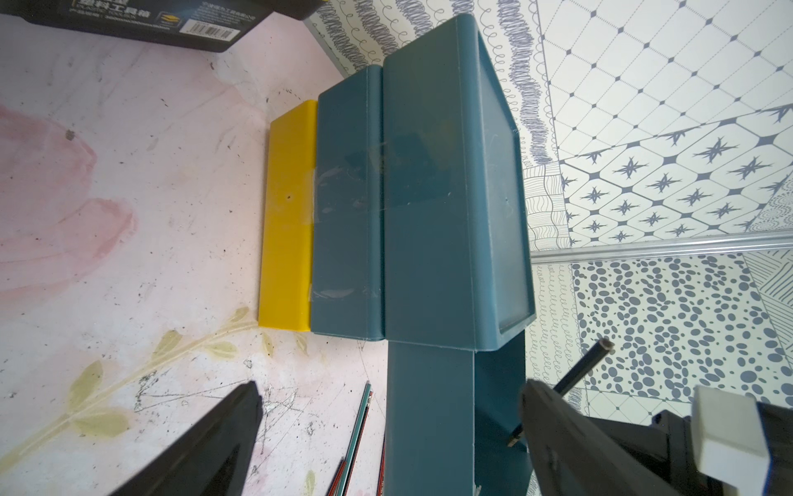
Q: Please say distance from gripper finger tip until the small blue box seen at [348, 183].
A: Distance from the fingertips to the small blue box seen at [348, 183]: 6 inches.
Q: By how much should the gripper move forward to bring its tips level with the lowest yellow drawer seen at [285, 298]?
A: The along-axis distance from the fingertips to the lowest yellow drawer seen at [285, 298] works out to 5 inches.
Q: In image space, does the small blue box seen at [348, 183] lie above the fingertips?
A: Yes.
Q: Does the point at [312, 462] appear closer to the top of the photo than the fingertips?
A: No.
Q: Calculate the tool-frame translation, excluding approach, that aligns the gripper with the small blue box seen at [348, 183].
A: In the gripper's own frame, pointing the fingers straight at the small blue box seen at [348, 183] calls for a shift of 1 inch left and 1 inch up.
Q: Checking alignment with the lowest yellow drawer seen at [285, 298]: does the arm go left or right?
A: Measured against the claw, the lowest yellow drawer seen at [285, 298] lies left.
